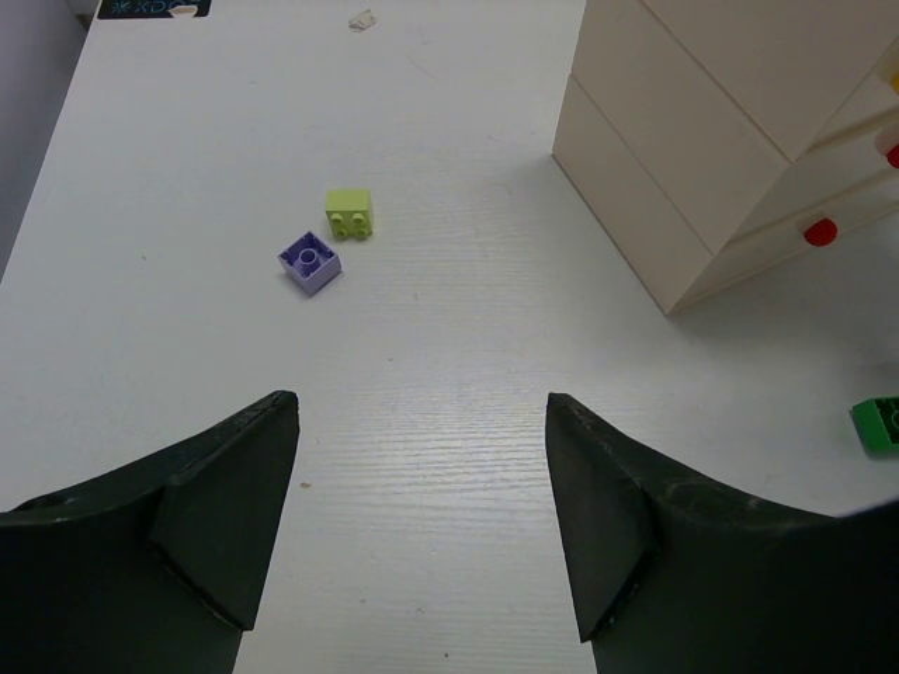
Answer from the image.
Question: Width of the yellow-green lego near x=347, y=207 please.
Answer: 3.5 centimeters

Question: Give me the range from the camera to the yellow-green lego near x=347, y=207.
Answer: 40.8 centimeters

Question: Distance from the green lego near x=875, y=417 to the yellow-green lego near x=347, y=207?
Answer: 38.1 centimeters

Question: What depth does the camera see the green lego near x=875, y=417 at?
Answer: 34.7 centimeters

